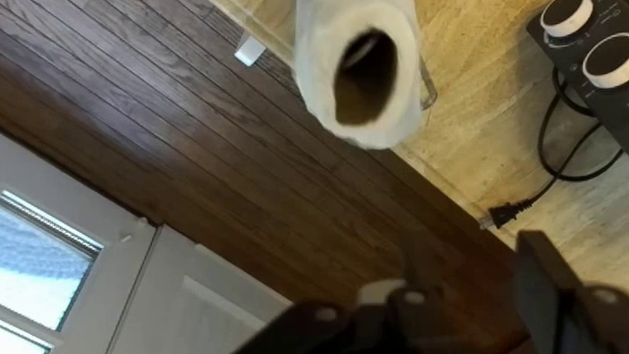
The distance between the camera and the spot at (120, 311) comes out to 5.3 ft.
Between the spot at (607, 345) and the spot at (257, 129), the lens is nearest to the spot at (607, 345).
The estimated distance from the spot at (120, 311) to the spot at (85, 302) is 0.3 ft.
From the viewpoint of this photo, the spot at (85, 302) is 5.1 ft away.
In this image, the depth of the spot at (74, 213) is roughly 5.6 ft.
From the viewpoint of this photo, the spot at (80, 265) is 5.4 ft away.
From the viewpoint of this photo, the spot at (10, 259) is 5.0 ft away.
